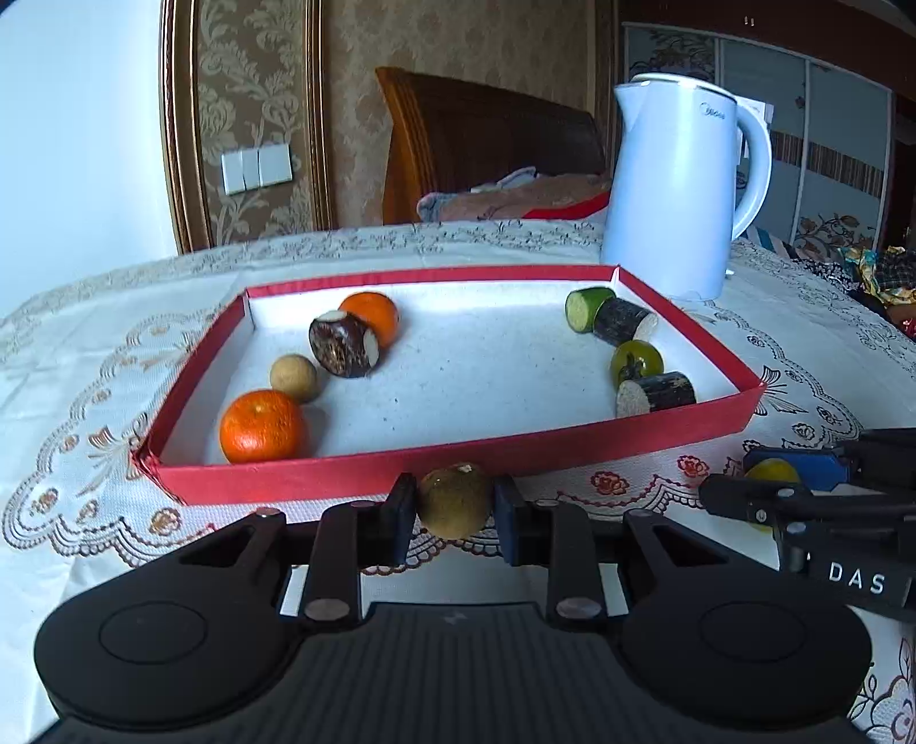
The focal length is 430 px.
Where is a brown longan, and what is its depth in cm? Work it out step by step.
Position in the image: (455, 501)
Endpoints: (455, 465), (455, 541)
Size in pixels = 541 − 465 = 76 px
Physical size ≈ 2.6 cm
Distance = focal length × physical size / size in pixels = 430 × 2.6 / 76 = 14.7 cm
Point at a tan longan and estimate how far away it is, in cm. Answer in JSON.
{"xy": [293, 377], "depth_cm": 22.3}
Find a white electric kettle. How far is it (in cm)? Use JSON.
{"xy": [682, 189], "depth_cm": 34.7}
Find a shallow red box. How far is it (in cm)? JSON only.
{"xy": [355, 473], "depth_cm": 16.7}
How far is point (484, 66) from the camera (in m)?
1.342
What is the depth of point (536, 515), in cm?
10.3
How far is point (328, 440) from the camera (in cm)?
21.2
